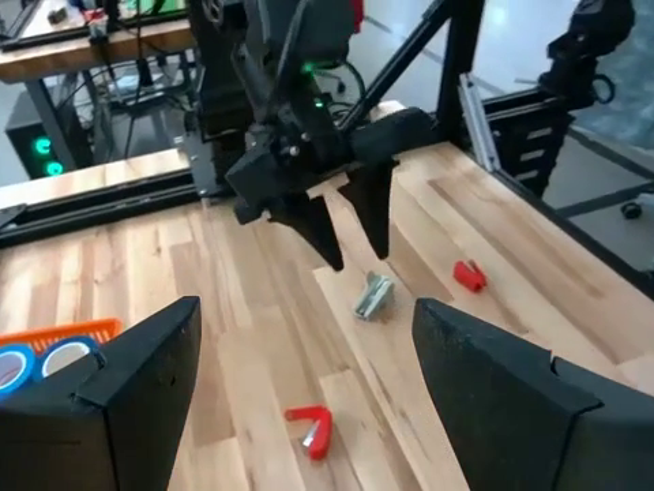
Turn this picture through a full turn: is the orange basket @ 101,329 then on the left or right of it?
left
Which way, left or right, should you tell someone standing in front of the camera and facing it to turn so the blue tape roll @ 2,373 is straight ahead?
right
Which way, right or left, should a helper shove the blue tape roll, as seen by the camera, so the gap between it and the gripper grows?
left
